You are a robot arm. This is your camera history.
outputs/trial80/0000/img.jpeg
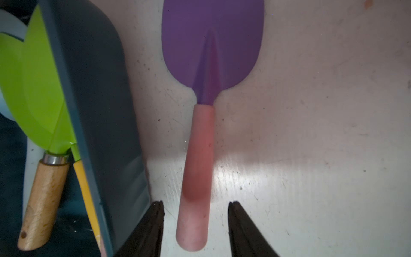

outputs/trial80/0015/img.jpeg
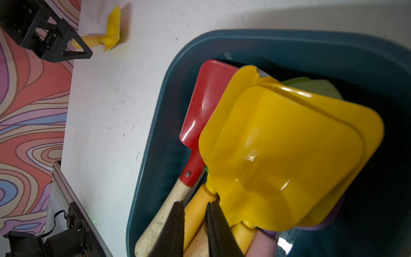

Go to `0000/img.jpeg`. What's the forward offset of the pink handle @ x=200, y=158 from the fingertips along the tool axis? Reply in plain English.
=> The pink handle @ x=200, y=158 lies ahead of the gripper tips, along the gripper axis, by 2.3 cm.
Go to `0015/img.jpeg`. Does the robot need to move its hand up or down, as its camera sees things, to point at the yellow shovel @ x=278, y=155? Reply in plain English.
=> Per the wrist feed, pointing the jaws at the yellow shovel @ x=278, y=155 needs a move up.
